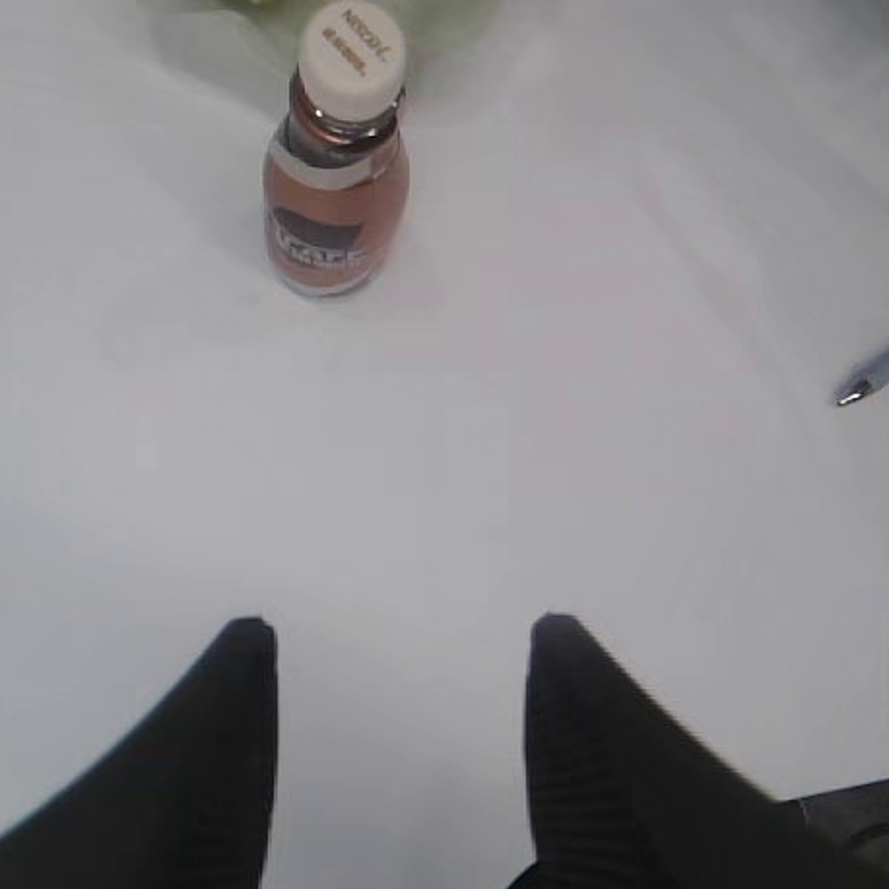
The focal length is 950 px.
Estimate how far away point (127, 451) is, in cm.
42.2
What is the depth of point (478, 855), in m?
0.413
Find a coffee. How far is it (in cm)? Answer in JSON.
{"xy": [338, 165], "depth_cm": 32.5}
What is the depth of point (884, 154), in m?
0.483
